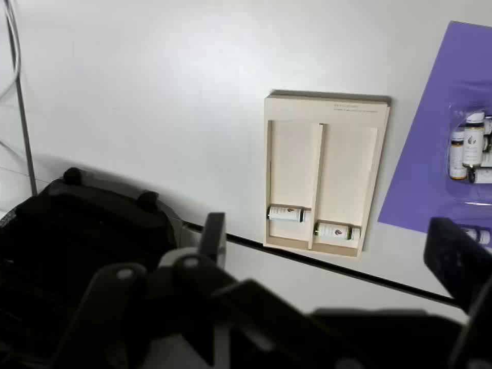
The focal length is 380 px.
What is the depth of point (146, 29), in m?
0.595
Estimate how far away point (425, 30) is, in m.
0.511
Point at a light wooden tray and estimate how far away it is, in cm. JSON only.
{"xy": [332, 108], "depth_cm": 56.5}
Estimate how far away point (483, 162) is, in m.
0.549
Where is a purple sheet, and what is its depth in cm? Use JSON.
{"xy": [425, 159], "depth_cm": 59.4}
